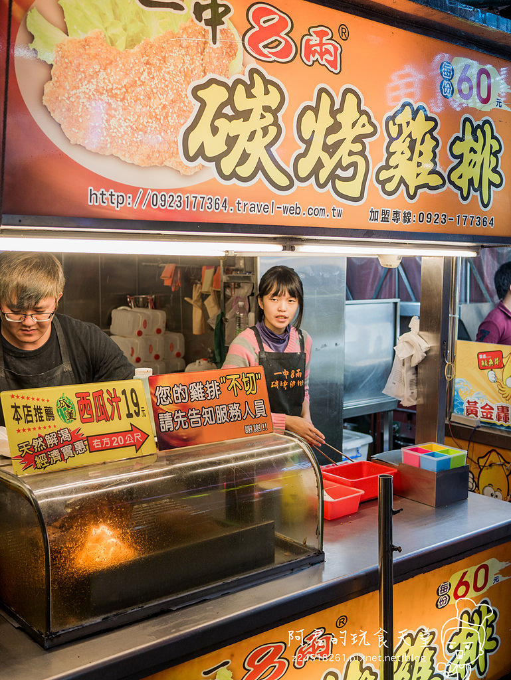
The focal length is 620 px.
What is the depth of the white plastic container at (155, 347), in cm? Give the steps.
Endpoints: (155, 334), (155, 361)
Physical size ≈ 30.8 cm
Size in pixels = 361 - 334 = 27 px
Distance = focal length × physical size / size in pixels = 620 × 30.8 / 27 = 707.3 cm
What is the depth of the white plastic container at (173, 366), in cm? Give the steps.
Endpoints: (165, 365), (185, 365)
Physical size ≈ 24.9 cm
Size in pixels = 185 - 165 = 20 px
Distance = focal length × physical size / size in pixels = 620 × 24.9 / 20 = 771.9 cm
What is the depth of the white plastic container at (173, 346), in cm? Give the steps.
Endpoints: (174, 332), (174, 358)
Physical size ≈ 30.9 cm
Size in pixels = 358 - 332 = 26 px
Distance = focal length × physical size / size in pixels = 620 × 30.9 / 26 = 736.8 cm
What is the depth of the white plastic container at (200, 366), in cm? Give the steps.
Endpoints: (184, 370), (216, 366)
Physical size ≈ 33.8 cm
Size in pixels = √((216 - 184)² + (370 - 366)²) = 32 px
Distance = focal length × physical size / size in pixels = 620 × 33.8 / 32 = 654.9 cm
